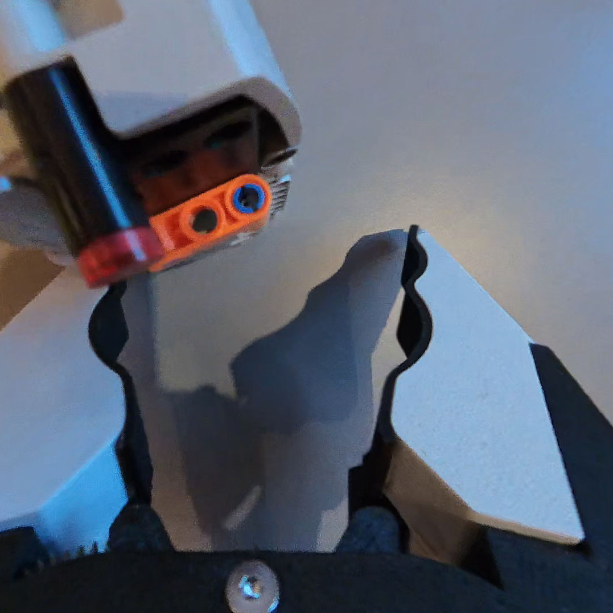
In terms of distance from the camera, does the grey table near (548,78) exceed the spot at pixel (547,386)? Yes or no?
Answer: Yes
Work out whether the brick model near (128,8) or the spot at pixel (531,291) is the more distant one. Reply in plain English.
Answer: Of the brick model near (128,8) and the spot at pixel (531,291), the one sitting further away is the spot at pixel (531,291).
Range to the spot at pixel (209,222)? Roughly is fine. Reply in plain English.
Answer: The distance between the lens and the spot at pixel (209,222) is 8 cm.
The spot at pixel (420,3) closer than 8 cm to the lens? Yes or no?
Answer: No
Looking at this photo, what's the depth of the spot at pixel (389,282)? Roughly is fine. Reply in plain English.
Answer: The spot at pixel (389,282) sits 16 cm from the camera.
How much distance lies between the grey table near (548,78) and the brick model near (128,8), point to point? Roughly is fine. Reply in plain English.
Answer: The segment joining the grey table near (548,78) and the brick model near (128,8) has a length of 16 cm.
